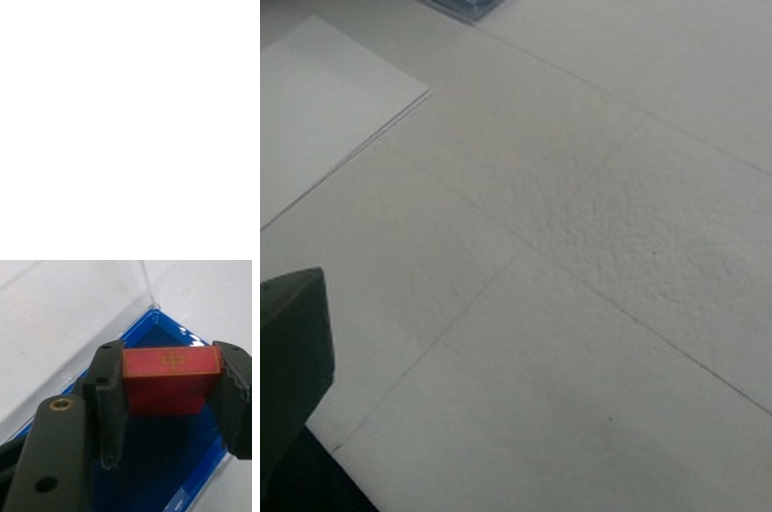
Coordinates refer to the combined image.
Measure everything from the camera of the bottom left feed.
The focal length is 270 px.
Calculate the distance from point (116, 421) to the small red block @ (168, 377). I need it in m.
Point (116, 421) and the small red block @ (168, 377) are 0.021 meters apart.
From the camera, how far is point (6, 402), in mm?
From the viewpoint of this photo, point (6, 402) is 159 millimeters away.
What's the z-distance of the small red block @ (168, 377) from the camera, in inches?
In camera coordinates, the small red block @ (168, 377) has a depth of 3.2 inches.
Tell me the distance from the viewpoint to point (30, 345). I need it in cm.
The range from the camera to point (30, 345) is 17.4 centimeters.
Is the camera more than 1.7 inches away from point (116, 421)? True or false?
true
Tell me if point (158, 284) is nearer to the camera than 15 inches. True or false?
true
